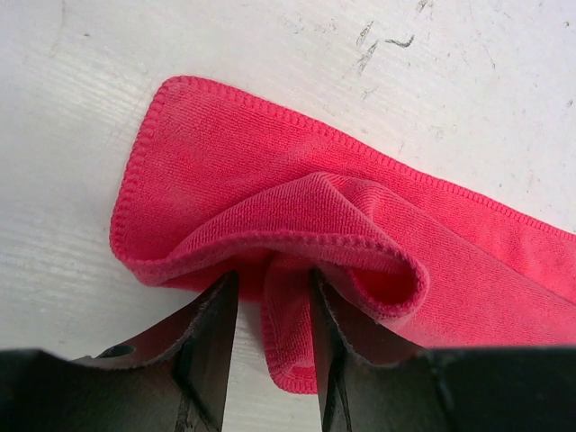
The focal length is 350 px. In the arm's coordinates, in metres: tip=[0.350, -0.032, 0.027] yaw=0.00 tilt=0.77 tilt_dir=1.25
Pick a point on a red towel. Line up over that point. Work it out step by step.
Red towel: pixel (238, 182)
Going straight down, the gripper lands at: (272, 274)
Offset right in the picture: about -0.012 m
Offset up in the picture: about 0.039 m
Picture right, in the arm's axes = (cos(yaw), sin(yaw)) = (cos(0.00), sin(0.00)) = (1.000, 0.000)
Picture up, in the arm's axes = (-sin(yaw), cos(yaw)) = (0.000, 1.000)
Move = offset right * picture right + offset up * picture up = -0.012 * (1.000, 0.000) + 0.039 * (0.000, 1.000) = (-0.012, 0.039) m
Goal = tip + move = (0.350, -0.032) + (-0.012, 0.039) = (0.338, 0.007) m
Distance to move = sqrt((-0.012)^2 + 0.039^2) = 0.041 m
Lined up already (within 0.02 m)? 0.041 >= 0.02, so no
